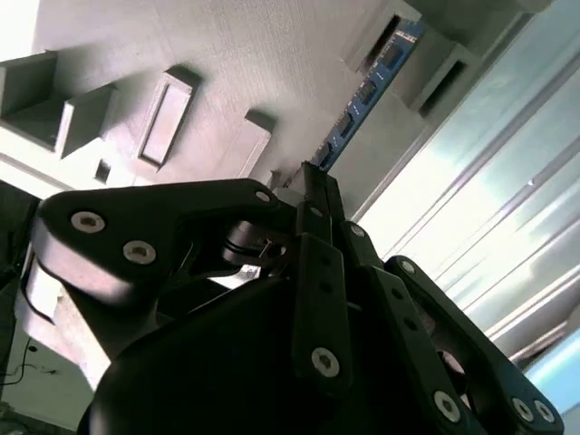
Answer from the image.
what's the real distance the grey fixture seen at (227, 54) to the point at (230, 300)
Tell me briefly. Straight line: 15.0cm.
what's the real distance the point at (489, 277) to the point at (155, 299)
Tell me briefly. Straight line: 25.8cm.
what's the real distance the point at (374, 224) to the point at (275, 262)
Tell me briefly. Straight line: 14.8cm.
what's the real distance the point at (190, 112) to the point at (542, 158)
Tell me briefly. Straight line: 21.0cm.
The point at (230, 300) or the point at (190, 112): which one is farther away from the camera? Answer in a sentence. The point at (190, 112) is further.
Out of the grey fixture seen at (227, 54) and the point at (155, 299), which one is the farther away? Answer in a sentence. My answer is the grey fixture seen at (227, 54).
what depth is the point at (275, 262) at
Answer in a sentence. It's about 10.9cm away.
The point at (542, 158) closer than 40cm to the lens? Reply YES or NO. YES
